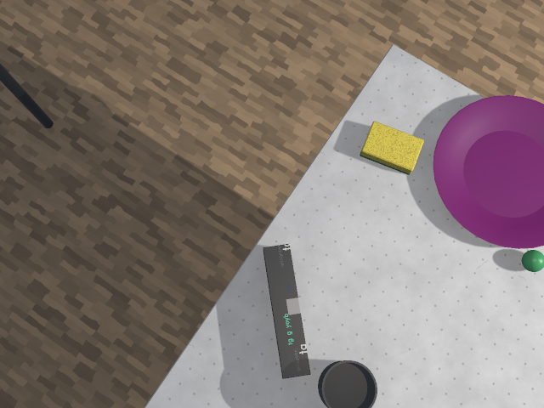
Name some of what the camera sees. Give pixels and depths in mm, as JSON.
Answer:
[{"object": "ball", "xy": [533, 261], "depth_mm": 974}, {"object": "sponge", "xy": [392, 148], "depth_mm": 1028}]

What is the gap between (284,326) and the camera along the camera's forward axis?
935 millimetres

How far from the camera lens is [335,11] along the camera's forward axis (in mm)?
1869

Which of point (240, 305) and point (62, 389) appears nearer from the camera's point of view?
point (240, 305)

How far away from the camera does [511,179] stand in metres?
1.038

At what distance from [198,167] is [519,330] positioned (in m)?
1.018

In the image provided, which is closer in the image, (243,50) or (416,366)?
(416,366)

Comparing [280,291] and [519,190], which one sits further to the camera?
[519,190]

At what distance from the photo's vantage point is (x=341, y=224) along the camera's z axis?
1023 mm

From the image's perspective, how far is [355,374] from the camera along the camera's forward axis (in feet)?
3.148

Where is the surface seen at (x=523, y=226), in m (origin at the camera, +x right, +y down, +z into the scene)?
(0.410, 0.037, 1.013)

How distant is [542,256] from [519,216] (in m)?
0.079

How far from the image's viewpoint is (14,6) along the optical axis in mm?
1873

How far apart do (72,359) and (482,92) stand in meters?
1.359

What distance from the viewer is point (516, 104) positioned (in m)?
1.055

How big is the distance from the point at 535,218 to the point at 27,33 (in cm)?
152.6

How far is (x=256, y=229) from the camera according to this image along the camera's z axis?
5.580 ft

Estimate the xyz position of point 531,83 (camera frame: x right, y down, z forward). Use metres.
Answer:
(0.758, -0.351, 1.809)
